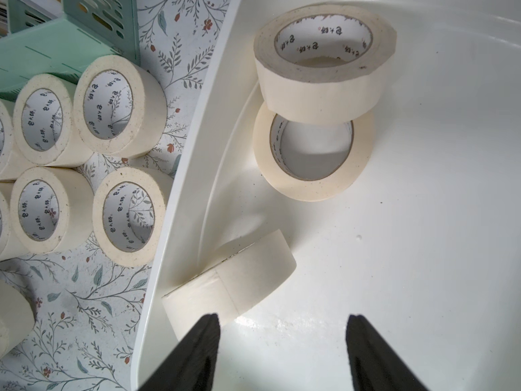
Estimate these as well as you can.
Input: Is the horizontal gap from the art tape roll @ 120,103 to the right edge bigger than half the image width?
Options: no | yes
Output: yes
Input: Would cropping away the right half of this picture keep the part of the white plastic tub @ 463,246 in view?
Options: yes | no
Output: no
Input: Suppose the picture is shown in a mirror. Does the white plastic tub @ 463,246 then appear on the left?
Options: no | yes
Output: yes
